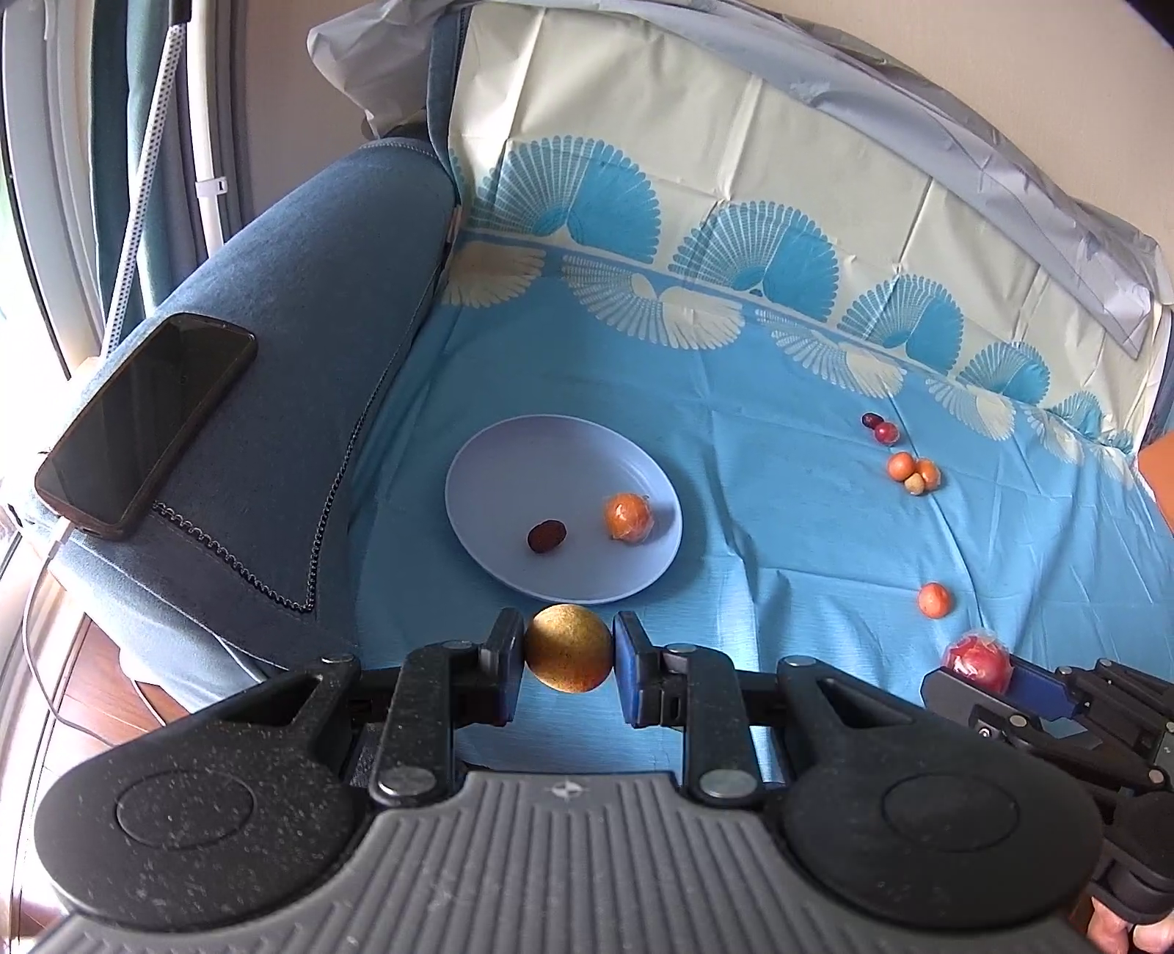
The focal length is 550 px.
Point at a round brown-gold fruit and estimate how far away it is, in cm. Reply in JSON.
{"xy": [569, 641], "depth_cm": 13.1}
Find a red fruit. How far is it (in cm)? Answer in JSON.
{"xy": [976, 657], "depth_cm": 15.7}
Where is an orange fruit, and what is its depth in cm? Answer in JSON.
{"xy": [902, 465], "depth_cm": 57.7}
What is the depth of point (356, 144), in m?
0.775
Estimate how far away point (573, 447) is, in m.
0.500
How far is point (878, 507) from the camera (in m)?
0.551
